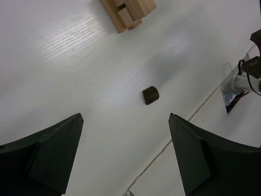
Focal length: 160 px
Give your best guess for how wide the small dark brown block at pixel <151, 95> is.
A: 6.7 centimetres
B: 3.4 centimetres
B

